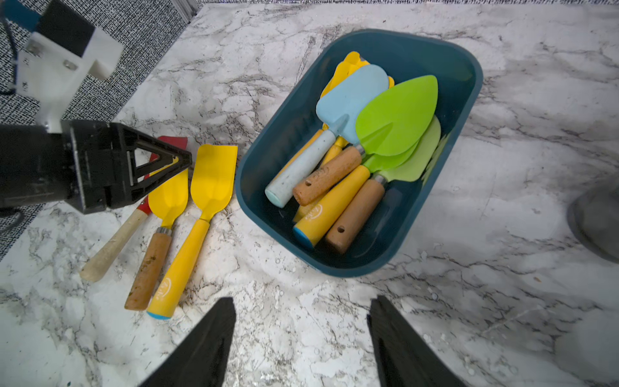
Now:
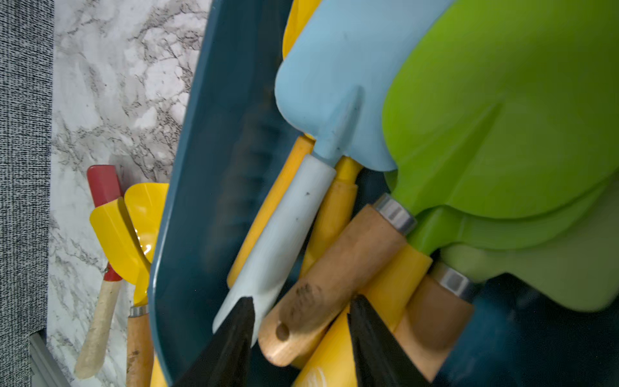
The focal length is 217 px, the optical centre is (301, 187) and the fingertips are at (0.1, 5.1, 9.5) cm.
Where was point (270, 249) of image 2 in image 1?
[305, 158]
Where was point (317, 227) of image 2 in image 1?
[326, 156]
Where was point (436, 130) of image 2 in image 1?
[373, 129]
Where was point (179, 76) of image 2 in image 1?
[250, 104]
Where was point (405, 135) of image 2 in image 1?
[363, 129]
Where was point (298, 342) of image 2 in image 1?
[315, 187]
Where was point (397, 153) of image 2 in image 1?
[360, 135]
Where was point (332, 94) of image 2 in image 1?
[337, 114]
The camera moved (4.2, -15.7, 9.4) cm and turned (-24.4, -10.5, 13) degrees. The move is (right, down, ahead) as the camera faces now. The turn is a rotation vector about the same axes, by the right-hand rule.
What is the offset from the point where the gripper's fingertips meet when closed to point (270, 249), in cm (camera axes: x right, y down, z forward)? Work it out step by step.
Match in image 1: (305, 158)
Lens distortion: small
Without the rotation = (305, 158) rotated by (24.4, 10.5, -13) degrees = (330, 45)
Parallax in y = 45 - 249 = -204 px
Pixels from centre = 45 - 187 = -142 px
Depth = (focal length · move down - pixels from centre · move ahead) / parallax = (217 · (-15.7) - (-142) · 9.4) / (-204) = (-3406.9 - (-1334.8)) / (-204) = -2072.1 / (-204) = 10.2 cm
Right of the camera ≈ -1.5 cm
Down from the camera ≈ 2.7 cm
From the fingertips = (right, down, depth) - fingertips = (-1.5, 2.7, 10.2) - (0.1, 5.1, 9.5) = (-1.6, -2.4, 0.7) cm
Would the fingertips close on that exact spot? no
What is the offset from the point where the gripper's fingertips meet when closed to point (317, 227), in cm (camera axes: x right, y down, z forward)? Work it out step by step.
Match in image 1: (326, 156)
Lens distortion: small
Without the rotation = (326, 156) rotated by (24.4, 10.5, -13) degrees = (355, 34)
Parallax in y = 34 - 227 = -193 px
Pixels from centre = 34 - 187 = -153 px
Depth = (focal length · move down - pixels from centre · move ahead) / parallax = (217 · (-15.7) - (-153) · 9.4) / (-193) = (-3406.9 - (-1438.2)) / (-193) = -1968.7 / (-193) = 10.2 cm
Right of the camera ≈ 0.7 cm
Down from the camera ≈ 1.7 cm
From the fingertips = (right, down, depth) - fingertips = (0.7, 1.7, 10.2) - (0.1, 5.1, 9.5) = (0.6, -3.4, 0.7) cm
Would the fingertips close on that exact spot? no
